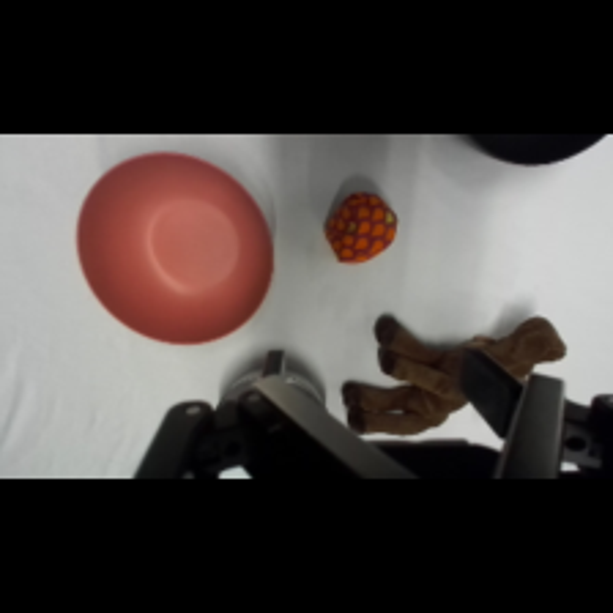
If you stood opposite the camera facing the lens, which side is the shallow salmon-pink bowl at (173, 247) on, left or right?
(1) right (2) left
Answer: (1) right
Viewed in portrait after an anticlockwise quarter-turn, does the shallow salmon-pink bowl at (173, 247) lie toward the top or bottom?
(1) top (2) bottom
Answer: (2) bottom
